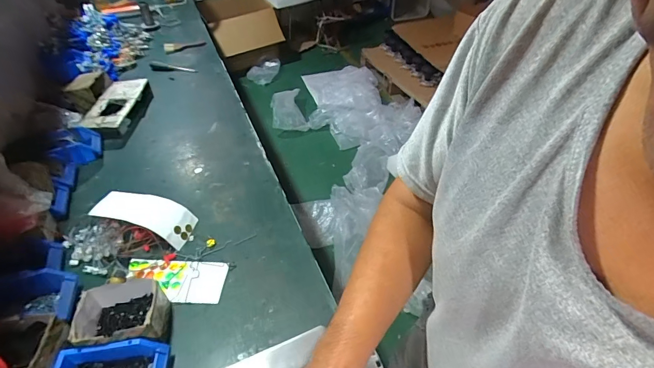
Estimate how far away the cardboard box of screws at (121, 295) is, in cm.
72.1
